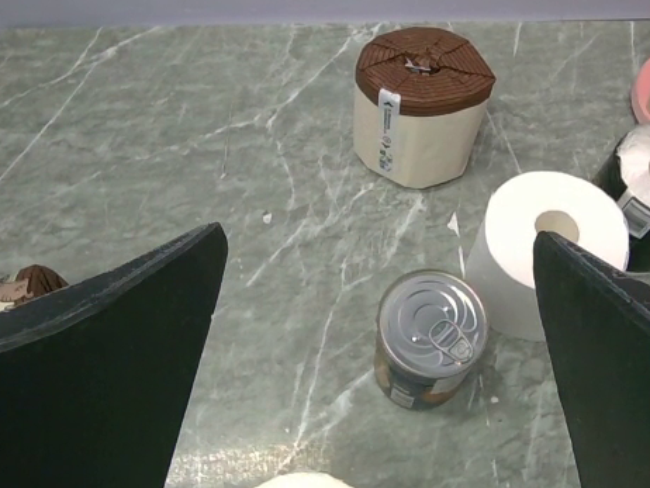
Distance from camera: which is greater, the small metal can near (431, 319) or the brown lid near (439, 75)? the brown lid
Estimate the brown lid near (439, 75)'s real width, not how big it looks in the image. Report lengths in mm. 120 millimeters
